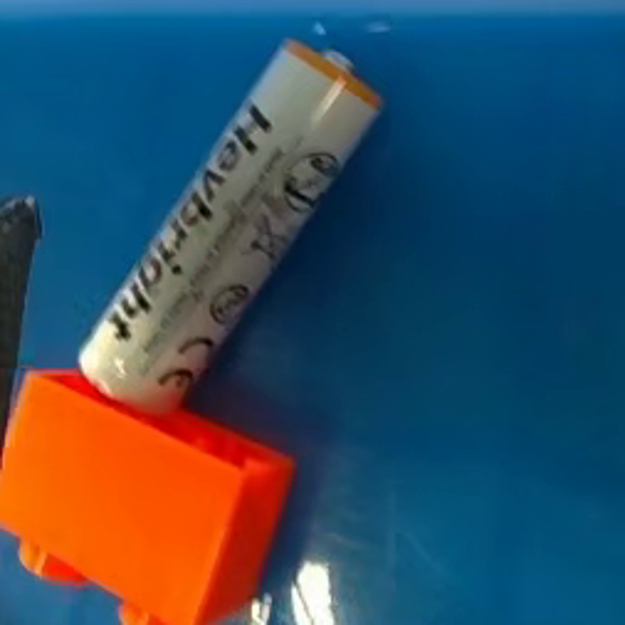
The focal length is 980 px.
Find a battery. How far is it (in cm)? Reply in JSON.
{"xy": [235, 230], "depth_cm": 12.7}
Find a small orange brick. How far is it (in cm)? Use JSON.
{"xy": [139, 500], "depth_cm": 12.1}
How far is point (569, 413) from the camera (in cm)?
11.3
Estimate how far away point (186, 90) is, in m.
0.15
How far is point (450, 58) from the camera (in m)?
0.13
